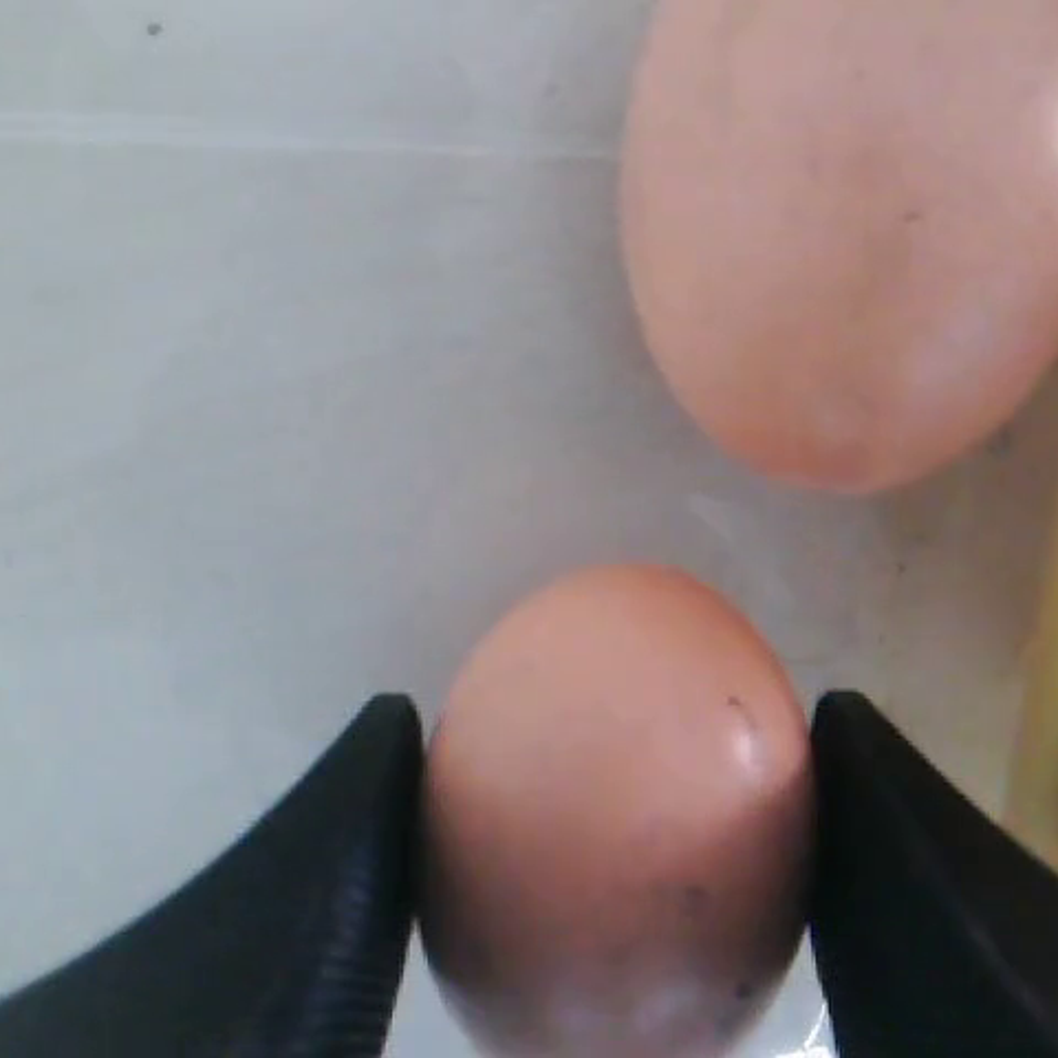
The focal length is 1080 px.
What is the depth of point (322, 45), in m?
0.111
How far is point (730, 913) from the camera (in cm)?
9.4
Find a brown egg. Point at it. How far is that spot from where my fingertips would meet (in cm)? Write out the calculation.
Where the fingertips would meet: at (618, 773), depth ≈ 12.0 cm
Brown egg: at (618, 772), depth ≈ 9.4 cm
Forward = object depth - fingertip depth = 9.4 - 12.0 = -2.6 cm
Right of the fingertips ≈ 0.0 cm
Down from the fingertips ≈ -0.7 cm
Distance = √(forward² + right² + down²) = √((-2.6)² + 0.0² + (-0.7)²) = 2.7 cm
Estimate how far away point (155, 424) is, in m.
0.119
